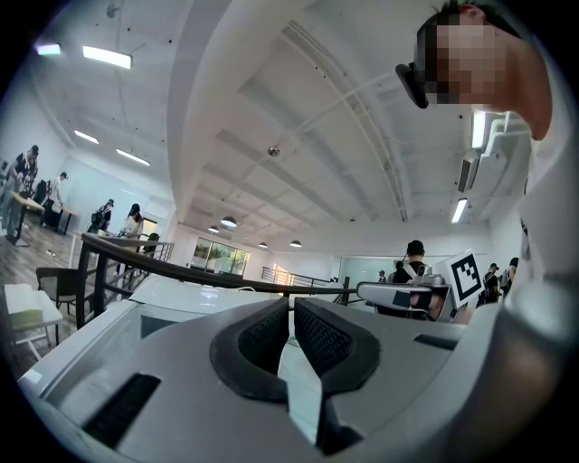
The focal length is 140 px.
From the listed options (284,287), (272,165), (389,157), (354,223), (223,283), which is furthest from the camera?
(354,223)

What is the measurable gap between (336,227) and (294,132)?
15.058 ft

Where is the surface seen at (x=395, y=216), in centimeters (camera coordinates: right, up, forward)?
(397.9, 52.7, 442.9)

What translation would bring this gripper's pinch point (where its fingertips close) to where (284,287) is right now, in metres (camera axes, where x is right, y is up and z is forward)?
(-0.070, -0.492, 1.139)

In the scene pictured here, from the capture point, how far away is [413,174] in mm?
2368

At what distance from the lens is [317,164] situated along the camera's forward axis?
320.1cm

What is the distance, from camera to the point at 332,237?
598.8 cm

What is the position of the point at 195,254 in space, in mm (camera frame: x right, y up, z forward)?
(-4670, -1189, 5862)

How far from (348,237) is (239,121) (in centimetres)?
545.4

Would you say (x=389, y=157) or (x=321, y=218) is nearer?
(x=389, y=157)

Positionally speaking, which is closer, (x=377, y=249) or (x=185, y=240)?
(x=377, y=249)

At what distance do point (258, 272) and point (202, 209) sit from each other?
4496 mm

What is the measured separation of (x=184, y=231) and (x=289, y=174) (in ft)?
19.073

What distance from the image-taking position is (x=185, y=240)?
5721mm

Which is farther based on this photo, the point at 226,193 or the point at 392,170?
the point at 226,193

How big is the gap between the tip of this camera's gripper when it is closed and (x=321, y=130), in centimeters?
296.1

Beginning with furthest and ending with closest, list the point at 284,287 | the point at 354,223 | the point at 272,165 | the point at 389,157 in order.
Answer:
the point at 354,223, the point at 272,165, the point at 389,157, the point at 284,287

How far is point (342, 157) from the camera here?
2.772 metres

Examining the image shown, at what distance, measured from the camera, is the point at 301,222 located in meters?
6.643

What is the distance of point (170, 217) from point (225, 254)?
120.24 inches

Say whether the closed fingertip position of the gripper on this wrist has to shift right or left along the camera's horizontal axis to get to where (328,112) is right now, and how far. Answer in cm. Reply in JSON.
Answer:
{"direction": "right", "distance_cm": 63.3}

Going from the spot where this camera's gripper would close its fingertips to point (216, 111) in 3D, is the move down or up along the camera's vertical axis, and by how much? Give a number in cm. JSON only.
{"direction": "up", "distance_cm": 218.4}

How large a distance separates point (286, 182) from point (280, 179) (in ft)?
0.680

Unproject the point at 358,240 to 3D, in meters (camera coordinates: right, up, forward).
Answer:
(2.781, -0.398, 5.259)

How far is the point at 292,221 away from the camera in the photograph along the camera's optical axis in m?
6.687

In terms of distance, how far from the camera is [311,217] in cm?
640.1

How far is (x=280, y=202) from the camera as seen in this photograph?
552.2 centimetres
